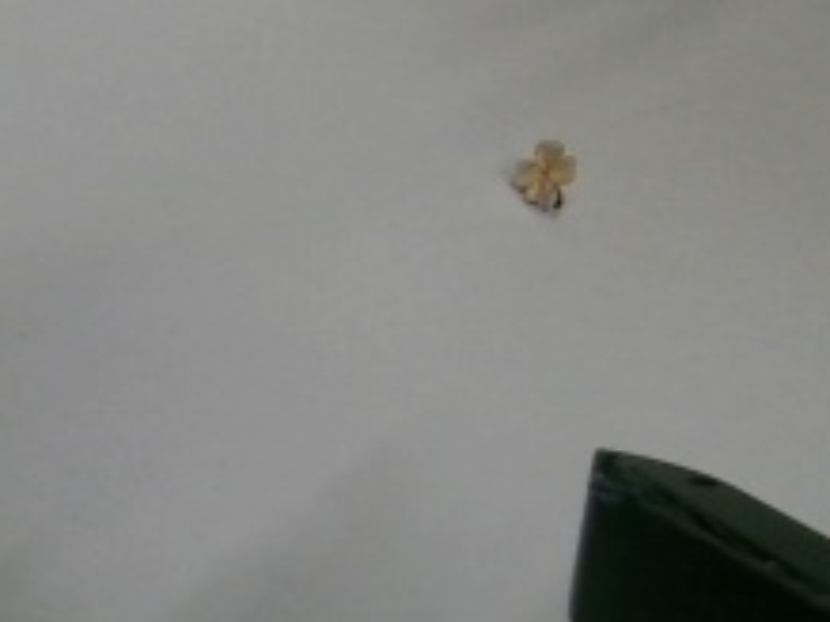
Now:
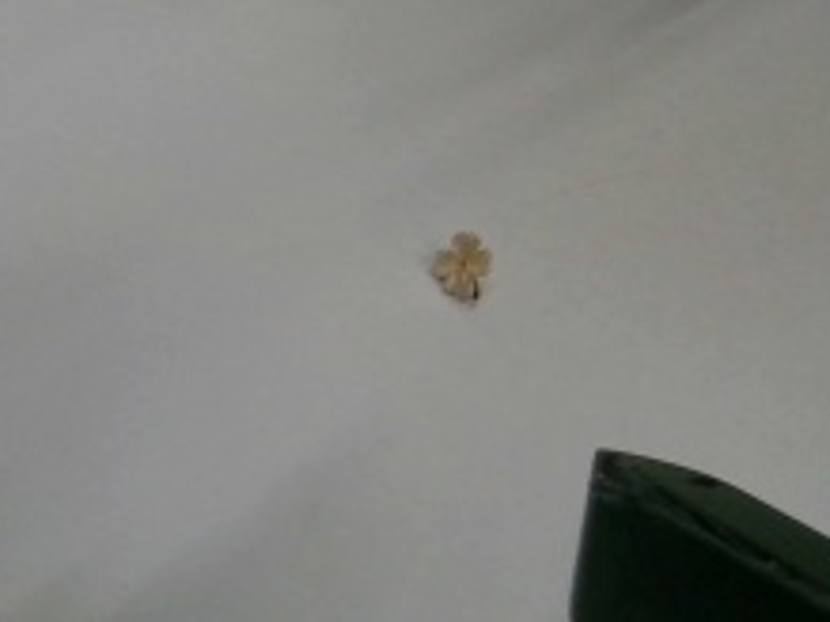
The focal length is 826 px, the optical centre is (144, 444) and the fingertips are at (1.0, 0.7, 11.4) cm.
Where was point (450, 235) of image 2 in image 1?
[533, 144]
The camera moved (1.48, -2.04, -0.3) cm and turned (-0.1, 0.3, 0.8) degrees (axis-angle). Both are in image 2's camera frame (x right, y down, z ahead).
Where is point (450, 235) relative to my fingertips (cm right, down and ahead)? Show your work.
Match in image 1: (533, 144)
Lens distortion: small
Without the rotation = (533, 144) rotated by (0.1, -0.3, -0.8) degrees = (524, 138)
Parallax in y = 138 - 235 = -97 px
Pixels from centre = 138 - 444 = -306 px
Depth = (focal length * move down - pixels from centre * move ahead) / parallax = (826 * (-2.04) - (-306) * (-0.3)) / (-97) = (-1685.04 - 91.8) / (-97) = -1776.84 / (-97) = 18.3 cm
Right of the camera = (x - centre x) * depth / focal length = (450 - 144) * 18.3 / 826 = 6.8 cm
Down from the camera = (y - centre y) * depth / focal length = (235 - 444) * 18.3 / 826 = -4.6 cm
Offset = (right, down, depth) - fingertips = (6.8, -4.6, 18.3) - (1.0, 0.7, 11.4) = (5.8, -5.3, 6.9) cm
Would closing now pinch that exact spot? no
